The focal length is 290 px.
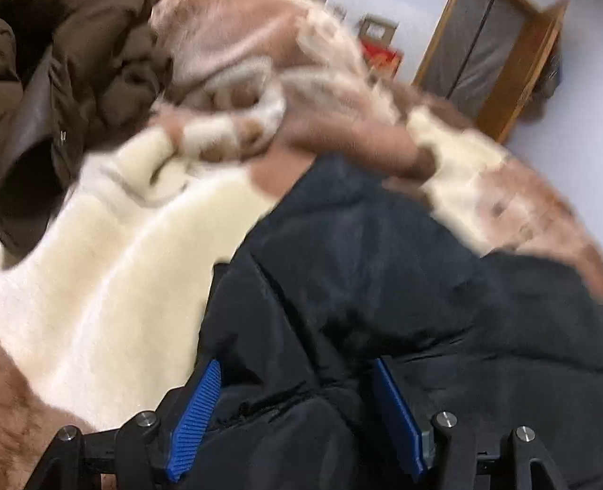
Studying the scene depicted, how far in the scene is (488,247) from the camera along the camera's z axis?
400 mm

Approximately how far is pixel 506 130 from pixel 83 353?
93.07 inches

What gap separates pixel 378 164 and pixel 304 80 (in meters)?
0.166

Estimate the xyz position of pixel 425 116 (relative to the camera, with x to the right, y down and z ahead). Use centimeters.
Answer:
(36.2, -38.9, 74.4)

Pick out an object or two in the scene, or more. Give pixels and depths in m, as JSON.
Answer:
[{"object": "black padded jacket", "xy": [393, 300], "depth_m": 0.129}, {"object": "paw-print blanket", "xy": [101, 291], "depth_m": 0.169}]

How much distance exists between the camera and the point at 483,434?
0.062 metres

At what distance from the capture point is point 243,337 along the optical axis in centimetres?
11.6

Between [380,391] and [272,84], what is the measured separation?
1.235 feet

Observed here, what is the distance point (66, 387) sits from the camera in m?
0.122

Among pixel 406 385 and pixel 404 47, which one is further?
pixel 404 47

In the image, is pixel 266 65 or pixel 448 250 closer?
pixel 448 250

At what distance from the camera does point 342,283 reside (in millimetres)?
130

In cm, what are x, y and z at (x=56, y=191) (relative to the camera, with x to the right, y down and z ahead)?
(-22.2, -5.9, 19.4)

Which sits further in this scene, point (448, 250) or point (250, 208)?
point (250, 208)

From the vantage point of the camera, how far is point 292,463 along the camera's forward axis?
84 millimetres

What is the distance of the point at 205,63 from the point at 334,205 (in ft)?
1.129

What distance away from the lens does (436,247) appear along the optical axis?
155mm

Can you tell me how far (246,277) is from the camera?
0.131 meters
